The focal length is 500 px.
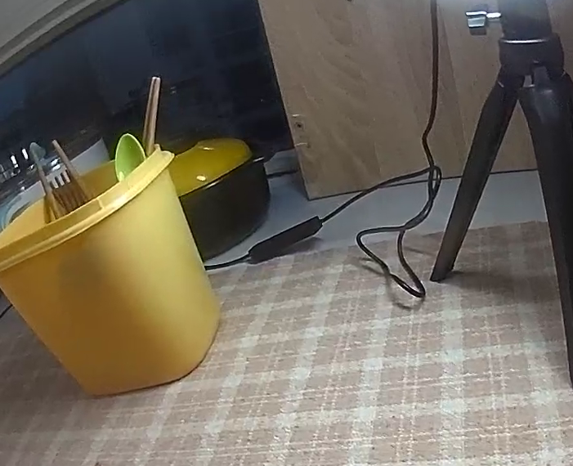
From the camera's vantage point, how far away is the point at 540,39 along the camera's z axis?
0.689 ft

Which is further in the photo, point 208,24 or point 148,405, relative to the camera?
point 208,24

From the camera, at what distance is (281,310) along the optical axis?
14.81 inches

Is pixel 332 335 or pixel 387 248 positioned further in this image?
pixel 387 248

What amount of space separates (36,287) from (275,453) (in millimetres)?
189

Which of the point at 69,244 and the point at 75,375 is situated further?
the point at 75,375

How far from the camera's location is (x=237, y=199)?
0.493m

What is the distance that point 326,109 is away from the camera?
51.8 centimetres

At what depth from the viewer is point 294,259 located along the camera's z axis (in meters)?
0.439

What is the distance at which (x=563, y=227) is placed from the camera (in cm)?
21.4

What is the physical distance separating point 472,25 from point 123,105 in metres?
0.588

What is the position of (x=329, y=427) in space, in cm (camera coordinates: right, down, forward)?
(2.2, 10.5, 25.6)

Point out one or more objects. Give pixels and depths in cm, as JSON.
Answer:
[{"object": "tripod", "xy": [553, 181], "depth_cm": 21.5}, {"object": "yellow-lidded pot", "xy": [218, 175], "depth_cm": 48.1}, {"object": "mat", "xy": [432, 429], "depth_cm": 23.1}]

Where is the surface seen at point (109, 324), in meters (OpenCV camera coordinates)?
(-0.119, 0.054, 0.318)

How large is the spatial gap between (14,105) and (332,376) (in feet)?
2.416

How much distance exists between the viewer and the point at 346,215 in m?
0.494

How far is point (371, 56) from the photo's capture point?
484 mm

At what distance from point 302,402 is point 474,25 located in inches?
8.94
